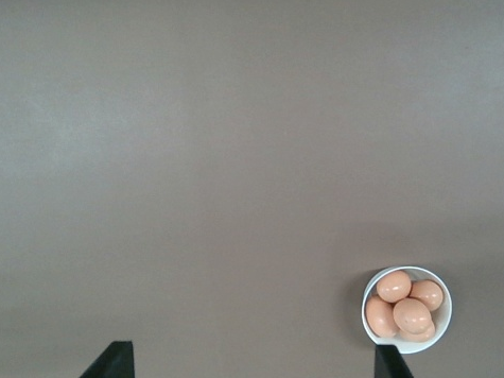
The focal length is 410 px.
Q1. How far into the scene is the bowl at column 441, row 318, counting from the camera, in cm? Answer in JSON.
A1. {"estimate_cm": 54.0}

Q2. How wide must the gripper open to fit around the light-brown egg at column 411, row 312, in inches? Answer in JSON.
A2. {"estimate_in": 1.6}

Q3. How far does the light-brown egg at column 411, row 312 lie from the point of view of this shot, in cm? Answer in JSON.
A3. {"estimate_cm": 51.4}

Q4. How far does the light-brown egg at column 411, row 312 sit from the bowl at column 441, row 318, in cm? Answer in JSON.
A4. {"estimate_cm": 5.7}

